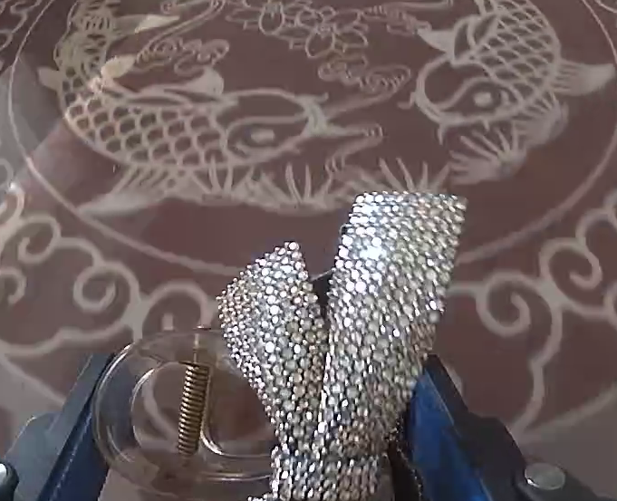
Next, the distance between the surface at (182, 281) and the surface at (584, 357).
11.1 centimeters
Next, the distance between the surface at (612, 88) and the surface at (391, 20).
9.0 centimeters
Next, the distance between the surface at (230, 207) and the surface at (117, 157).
4.6 centimeters
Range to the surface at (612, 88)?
18.1 centimeters
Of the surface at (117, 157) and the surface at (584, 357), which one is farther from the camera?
The surface at (117, 157)
